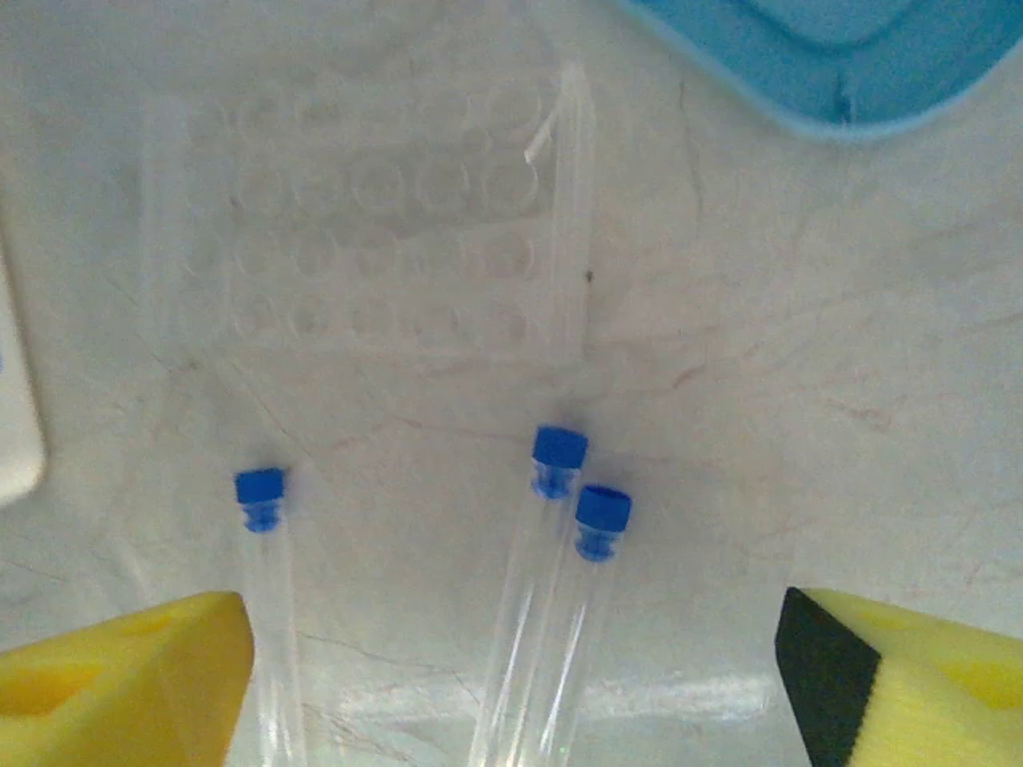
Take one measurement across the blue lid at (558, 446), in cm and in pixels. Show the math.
Physical size ≈ 1.5 cm
Edges: (536, 441), (584, 453)
Apparent size = √((584 − 536)² + (453 − 441)²) = 49 px
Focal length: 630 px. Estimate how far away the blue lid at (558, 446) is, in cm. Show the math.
Distance from the camera = focal length × physical size ÷ apparent size = 630 × 1.5 ÷ 49 = 19.3 cm
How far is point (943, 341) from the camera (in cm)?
16.8
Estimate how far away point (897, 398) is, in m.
0.171
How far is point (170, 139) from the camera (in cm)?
22.8
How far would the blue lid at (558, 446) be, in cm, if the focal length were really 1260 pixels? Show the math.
Distance from the camera = focal length × physical size ÷ apparent size = 1260 × 1.5 ÷ 49 = 38.6 cm
